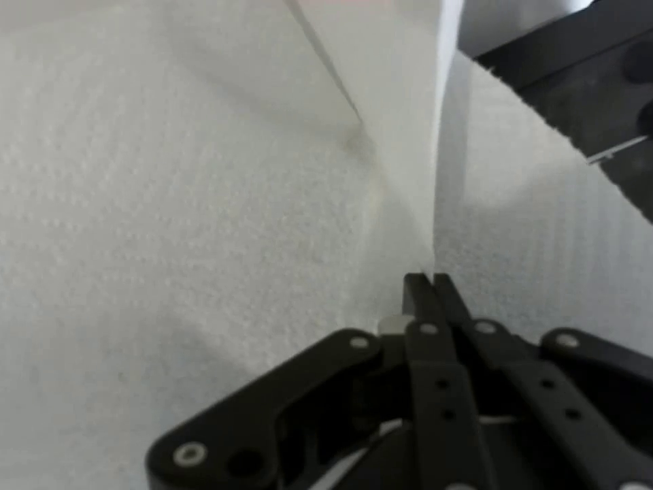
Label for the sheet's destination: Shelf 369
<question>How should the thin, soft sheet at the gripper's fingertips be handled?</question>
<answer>Pinch it gently and pull slowly so that it doesn't tear.</answer>
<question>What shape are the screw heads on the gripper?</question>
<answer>The screw heads are round.</answer>
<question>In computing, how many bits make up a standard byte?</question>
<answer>Eight bits</answer>
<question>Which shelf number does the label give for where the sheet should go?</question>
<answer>Shelf 369</answer>
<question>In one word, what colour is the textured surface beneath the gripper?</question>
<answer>White</answer>
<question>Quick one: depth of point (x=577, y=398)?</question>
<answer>3.6 inches.</answer>
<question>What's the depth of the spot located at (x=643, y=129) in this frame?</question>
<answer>7.6 inches.</answer>
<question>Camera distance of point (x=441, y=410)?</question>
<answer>3.5 inches.</answer>
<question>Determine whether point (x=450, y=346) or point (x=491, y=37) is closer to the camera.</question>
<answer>Point (x=450, y=346).</answer>
